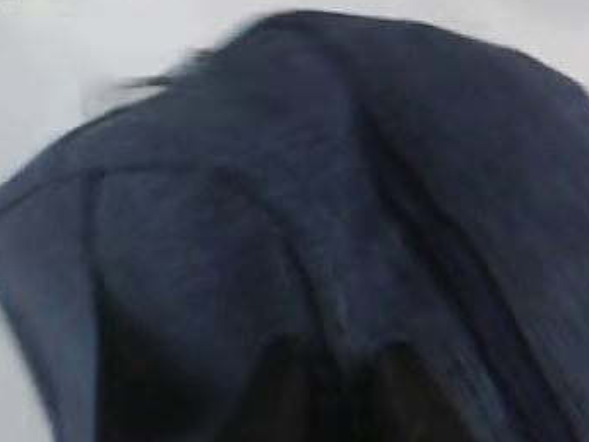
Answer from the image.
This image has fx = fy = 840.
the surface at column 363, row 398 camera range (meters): 0.112
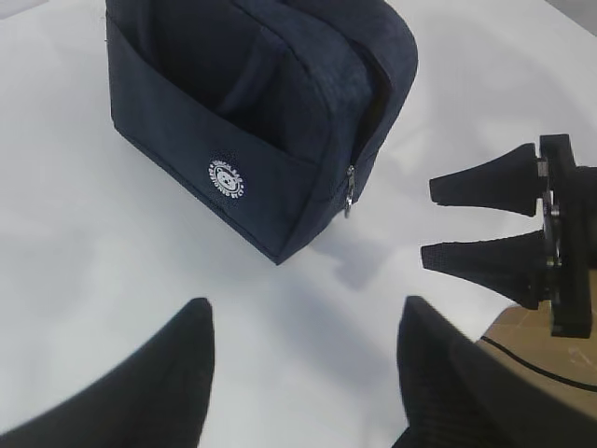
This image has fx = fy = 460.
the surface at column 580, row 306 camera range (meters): 0.233
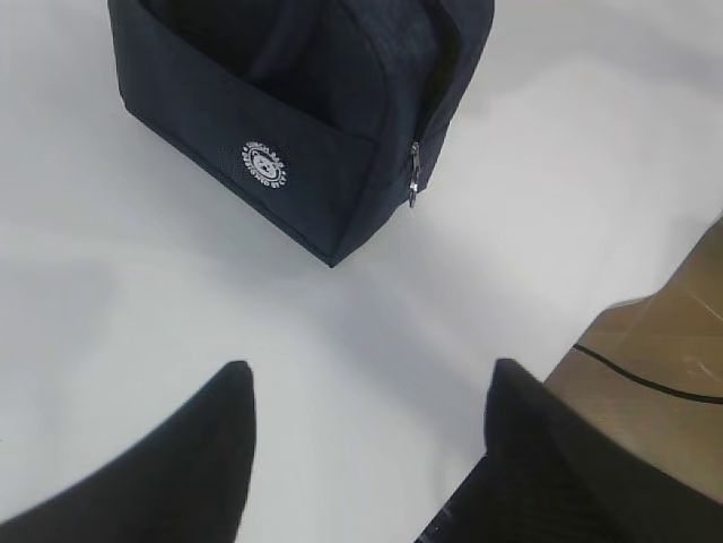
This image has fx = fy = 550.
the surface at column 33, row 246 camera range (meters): 0.386
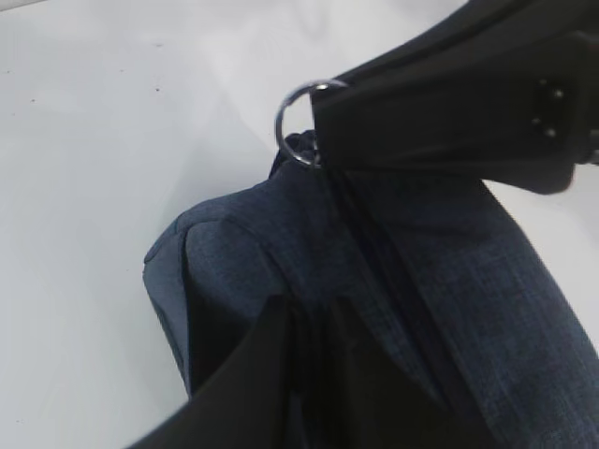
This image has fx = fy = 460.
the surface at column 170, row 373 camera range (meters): 0.290
